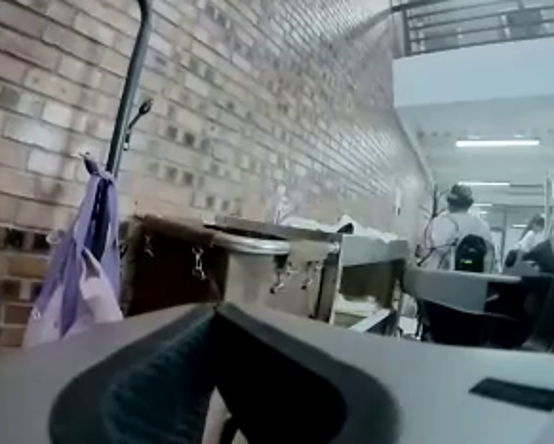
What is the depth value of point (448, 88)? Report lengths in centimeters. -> 300.7 centimeters.
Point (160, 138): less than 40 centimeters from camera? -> No.
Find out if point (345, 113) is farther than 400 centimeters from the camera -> No.
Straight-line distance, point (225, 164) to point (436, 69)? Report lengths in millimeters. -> 3364 millimeters.
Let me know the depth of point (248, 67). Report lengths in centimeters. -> 106.9 centimeters.
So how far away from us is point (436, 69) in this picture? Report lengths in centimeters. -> 306.4 centimeters.
